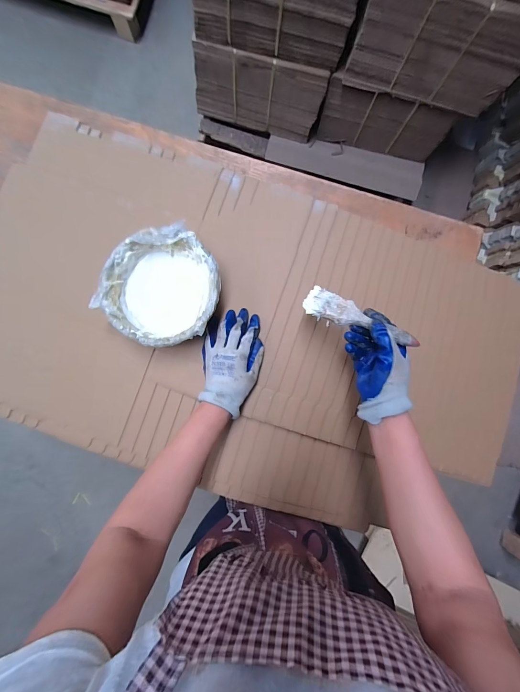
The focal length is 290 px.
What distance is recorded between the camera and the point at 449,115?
111.2 cm

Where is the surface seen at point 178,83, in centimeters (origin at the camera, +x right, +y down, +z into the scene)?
(-41.5, -133.9, 147.6)

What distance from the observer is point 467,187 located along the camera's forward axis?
1.434 metres

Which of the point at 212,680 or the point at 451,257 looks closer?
the point at 212,680

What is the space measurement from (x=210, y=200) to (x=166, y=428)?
1.456ft

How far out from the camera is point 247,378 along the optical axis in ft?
1.579

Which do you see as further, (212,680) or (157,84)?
(157,84)

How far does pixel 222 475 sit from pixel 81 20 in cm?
219.9

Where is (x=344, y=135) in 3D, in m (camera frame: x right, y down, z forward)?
(0.372, -0.926, 1.273)

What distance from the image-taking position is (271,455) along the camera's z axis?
544 mm

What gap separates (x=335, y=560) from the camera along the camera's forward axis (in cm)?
49.4

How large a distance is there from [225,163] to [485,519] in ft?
6.202

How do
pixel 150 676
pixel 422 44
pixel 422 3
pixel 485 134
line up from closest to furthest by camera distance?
pixel 150 676, pixel 422 3, pixel 422 44, pixel 485 134

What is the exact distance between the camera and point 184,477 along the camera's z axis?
40.4 centimetres

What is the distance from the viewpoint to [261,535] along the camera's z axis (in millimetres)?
486

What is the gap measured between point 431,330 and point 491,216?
117.5cm

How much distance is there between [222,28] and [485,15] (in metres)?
0.780

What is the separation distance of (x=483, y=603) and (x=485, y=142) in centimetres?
190.1

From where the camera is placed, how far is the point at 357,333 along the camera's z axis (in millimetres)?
447

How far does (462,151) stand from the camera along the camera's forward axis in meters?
1.516

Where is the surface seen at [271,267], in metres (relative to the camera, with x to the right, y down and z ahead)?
(0.022, -0.148, 0.548)

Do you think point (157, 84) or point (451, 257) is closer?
point (451, 257)

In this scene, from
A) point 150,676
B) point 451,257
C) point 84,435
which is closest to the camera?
point 150,676
